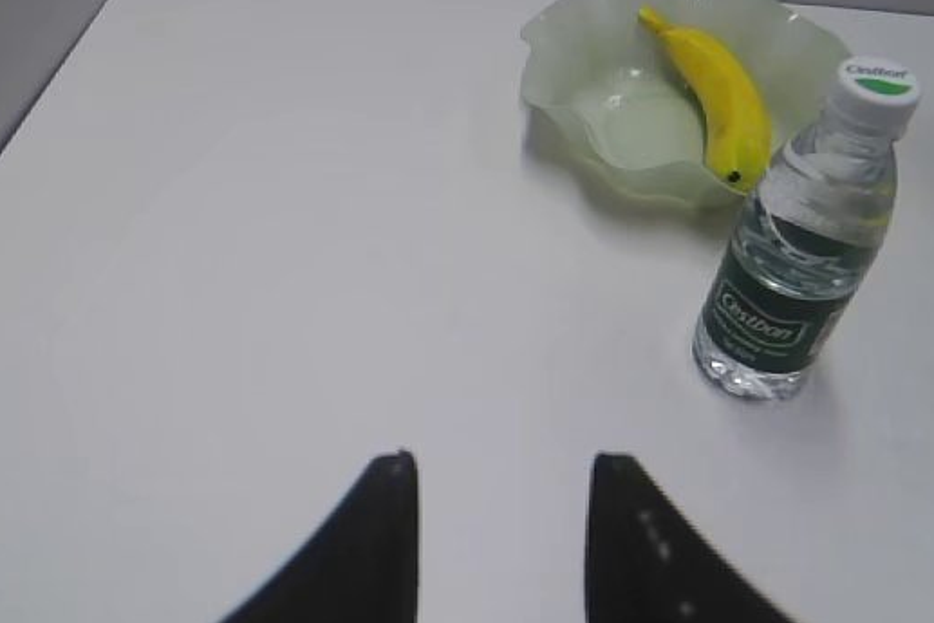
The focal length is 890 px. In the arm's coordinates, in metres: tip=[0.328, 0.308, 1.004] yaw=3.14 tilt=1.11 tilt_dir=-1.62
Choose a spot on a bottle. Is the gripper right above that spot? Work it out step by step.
Bottle: at (817, 213)
Where the gripper would land: below the image
Offset right in the image ≈ 0.141 m
Offset up in the image ≈ 0.203 m
Image right, in the arm's axes = (cos(yaw), sin(yaw)) = (cos(3.14), sin(3.14)) = (-1.000, 0.002)
Image up, in the arm's axes = (-sin(yaw), cos(yaw)) = (-0.002, -1.000)
Move = offset right · image right + offset up · image up = 0.141 · (-1.000, 0.002) + 0.203 · (-0.002, -1.000) = (-0.141, -0.203) m
Goal = tip + move = (0.328, 0.308) + (-0.141, -0.203) = (0.187, 0.105) m
Distance to move = √((-0.141)² + (-0.203)²) = 0.247 m
Lined up (within 0.02 m)? 0.247 ≥ 0.02, so no
